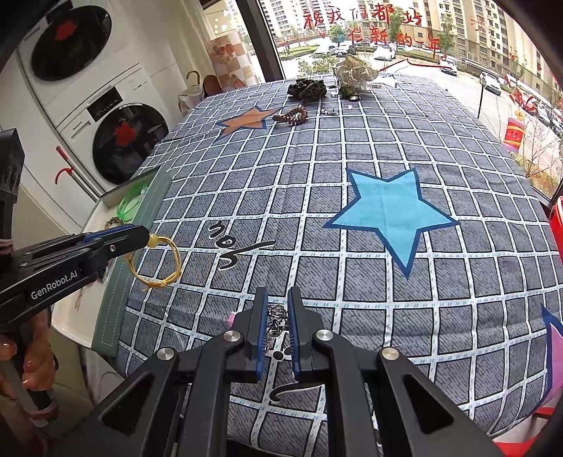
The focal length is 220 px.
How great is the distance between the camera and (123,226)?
6.10 inches

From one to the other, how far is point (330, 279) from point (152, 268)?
0.200 meters

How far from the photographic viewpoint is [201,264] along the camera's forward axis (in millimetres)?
209

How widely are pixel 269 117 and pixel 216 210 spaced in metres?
0.241

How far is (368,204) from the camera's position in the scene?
19.6 centimetres

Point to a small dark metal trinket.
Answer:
(274, 318)

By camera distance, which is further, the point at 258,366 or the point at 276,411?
the point at 276,411

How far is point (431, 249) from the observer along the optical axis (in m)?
0.150

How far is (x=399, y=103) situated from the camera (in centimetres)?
30.5

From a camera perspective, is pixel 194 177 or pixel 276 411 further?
pixel 194 177

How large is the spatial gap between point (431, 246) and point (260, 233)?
161 mm

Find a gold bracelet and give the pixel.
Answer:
(156, 262)

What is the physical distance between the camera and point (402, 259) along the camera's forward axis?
0.155 meters

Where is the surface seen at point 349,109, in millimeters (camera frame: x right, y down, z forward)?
(132, -235, 320)

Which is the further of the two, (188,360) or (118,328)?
(118,328)

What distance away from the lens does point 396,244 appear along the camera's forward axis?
6.47 inches

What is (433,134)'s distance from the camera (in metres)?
0.233

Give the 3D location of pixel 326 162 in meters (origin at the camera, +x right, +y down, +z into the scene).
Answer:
(0.062, -0.095, 0.248)

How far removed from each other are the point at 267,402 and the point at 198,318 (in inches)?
3.69
